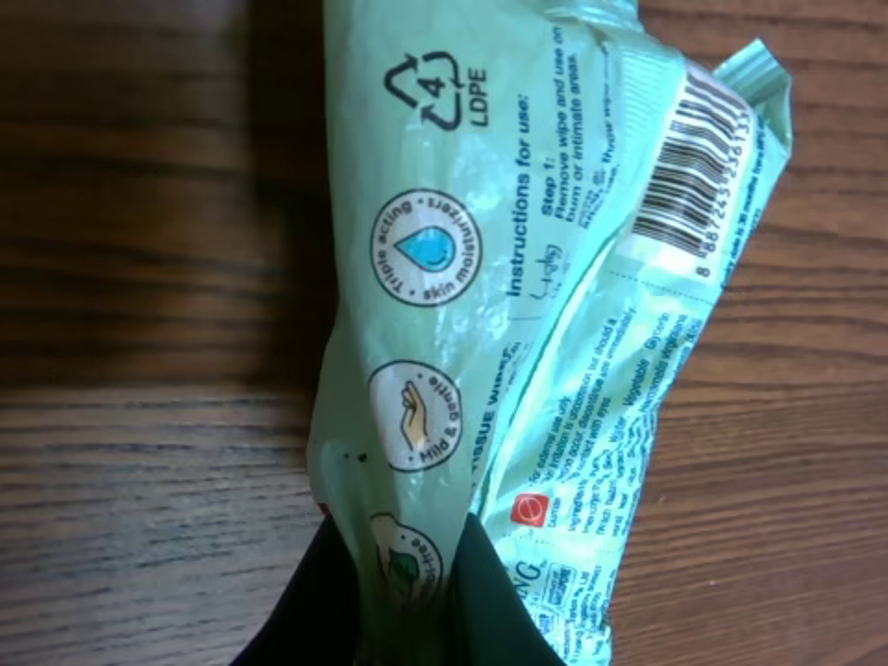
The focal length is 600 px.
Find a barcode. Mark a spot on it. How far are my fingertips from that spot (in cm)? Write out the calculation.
Where the fingertips would meet: pixel (389, 547), depth: about 9.5 cm
Barcode: pixel (683, 211), depth: about 9.2 cm
Forward = object depth - fingertip depth = 9.2 - 9.5 = -0.3 cm
Right of the fingertips: about 4.5 cm
Down from the fingertips: about -5.3 cm
Straight-line distance = sqrt(forward^2 + right^2 + down^2) = sqrt((-0.3)^2 + 4.5^2 + (-5.3)^2) = 7.0 cm
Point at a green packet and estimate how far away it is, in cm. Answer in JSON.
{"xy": [555, 163], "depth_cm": 7.5}
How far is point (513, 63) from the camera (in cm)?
7.2
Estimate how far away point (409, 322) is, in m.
0.072
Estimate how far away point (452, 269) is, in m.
0.072
